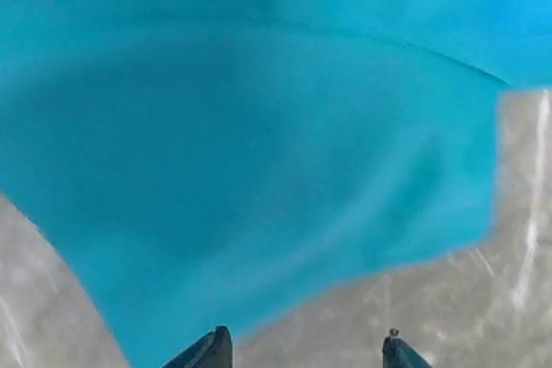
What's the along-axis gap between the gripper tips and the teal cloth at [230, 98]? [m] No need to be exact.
Around 0.08m forward.
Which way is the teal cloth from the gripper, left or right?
Left, as far as I can tell.
